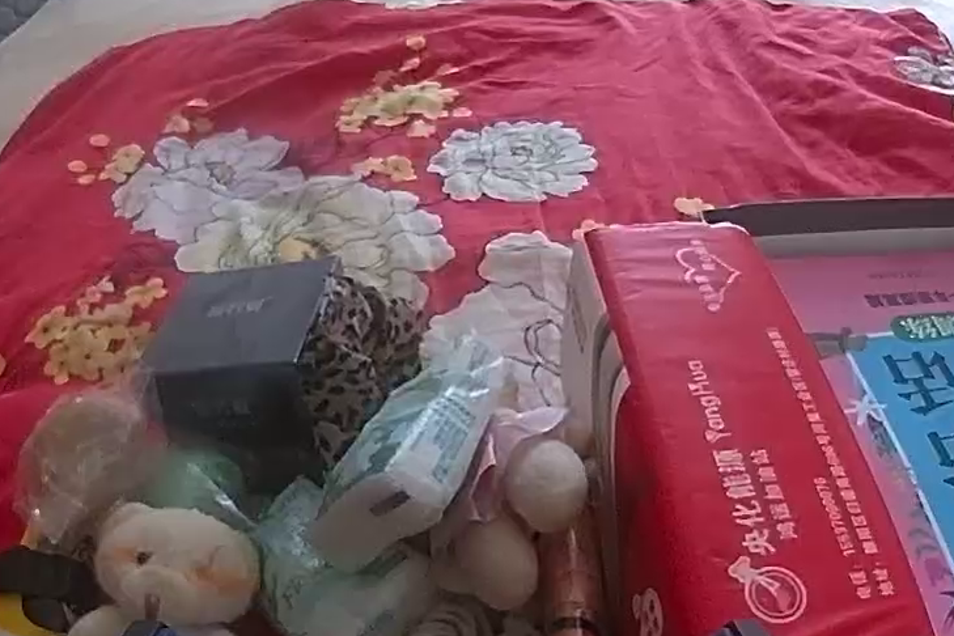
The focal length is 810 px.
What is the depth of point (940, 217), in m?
0.38
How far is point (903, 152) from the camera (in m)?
0.45
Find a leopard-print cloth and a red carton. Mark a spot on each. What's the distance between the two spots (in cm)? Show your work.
Leopard-print cloth: pixel (364, 338), depth ~ 30.3 cm
Red carton: pixel (742, 503), depth ~ 20.1 cm
Difference across the image ~ 12.1 cm
Depth difference = 30.3 - 20.1 = 10.2 cm
Straight-line distance = sqrt(difference across the image**2 + depth difference**2) = sqrt(12.1**2 + 10.2**2) = 15.8 cm
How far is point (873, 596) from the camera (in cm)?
17.9
